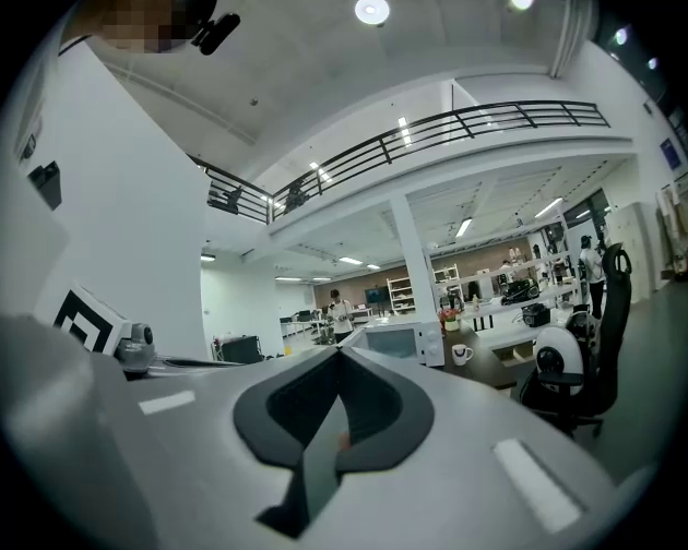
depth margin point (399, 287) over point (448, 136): 4.26 meters
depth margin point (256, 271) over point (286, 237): 1.15 meters
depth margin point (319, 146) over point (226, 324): 1.37 meters
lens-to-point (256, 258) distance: 3.43 meters
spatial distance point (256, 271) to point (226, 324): 1.50 meters
